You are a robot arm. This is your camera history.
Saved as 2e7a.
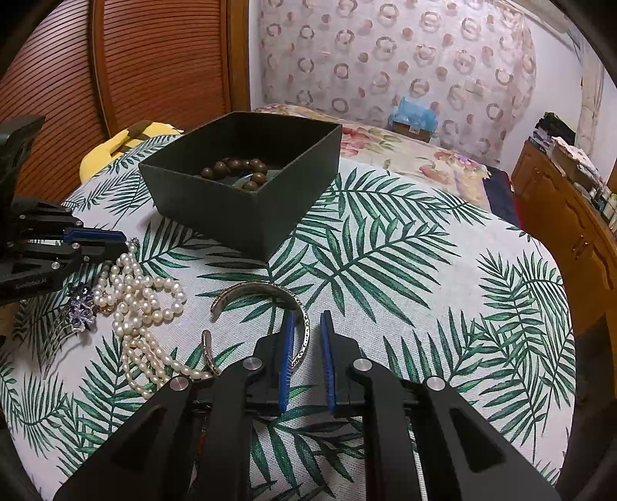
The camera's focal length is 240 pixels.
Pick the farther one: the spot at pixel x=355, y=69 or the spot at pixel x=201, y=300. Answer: spot at pixel x=355, y=69
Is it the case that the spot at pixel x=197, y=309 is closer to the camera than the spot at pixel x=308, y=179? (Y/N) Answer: Y
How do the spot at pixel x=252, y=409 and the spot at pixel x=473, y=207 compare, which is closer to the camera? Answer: spot at pixel x=252, y=409
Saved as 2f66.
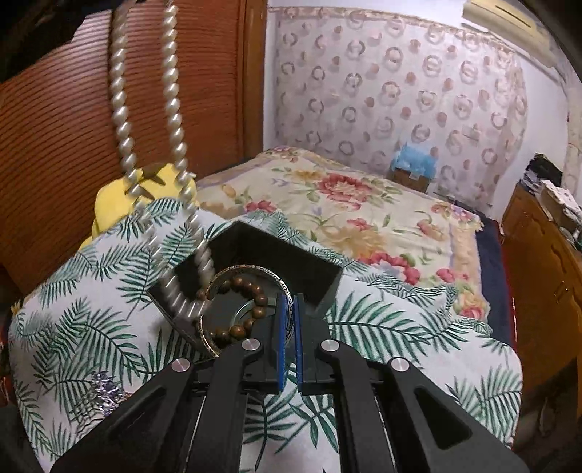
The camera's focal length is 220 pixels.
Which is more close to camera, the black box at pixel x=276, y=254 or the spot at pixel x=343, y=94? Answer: black box at pixel x=276, y=254
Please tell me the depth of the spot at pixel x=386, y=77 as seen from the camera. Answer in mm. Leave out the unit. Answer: 1291
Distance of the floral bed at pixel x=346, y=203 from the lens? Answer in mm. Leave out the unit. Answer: 945
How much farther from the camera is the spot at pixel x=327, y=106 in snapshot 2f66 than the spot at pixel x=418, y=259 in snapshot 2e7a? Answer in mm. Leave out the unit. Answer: 1526
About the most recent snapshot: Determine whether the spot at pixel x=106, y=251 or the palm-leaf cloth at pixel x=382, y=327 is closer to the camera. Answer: palm-leaf cloth at pixel x=382, y=327
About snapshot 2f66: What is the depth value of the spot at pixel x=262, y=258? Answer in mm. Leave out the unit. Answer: 240
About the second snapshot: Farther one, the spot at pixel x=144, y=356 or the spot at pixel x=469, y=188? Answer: spot at pixel x=469, y=188
